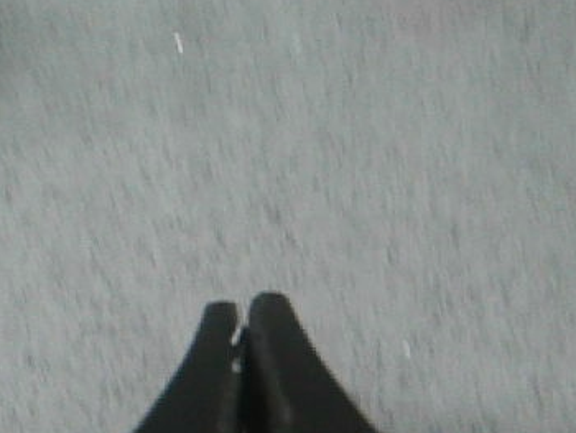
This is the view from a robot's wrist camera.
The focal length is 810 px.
What's the spatial distance between the point at (548,125) and the point at (65,404) (cm)? Digits only.

24

Calculate the distance from the point at (502,364) to the point at (553,361). Measure in cm. Digits only.

2

how far apart the point at (357,280) and the point at (43,148)
Measure in cm. Digits only.

15

What's the distance to the point at (357,280) from the camera position (cm)? Digits only.

34

is the point at (553,361) more distant from the lens than the point at (548,125)

No

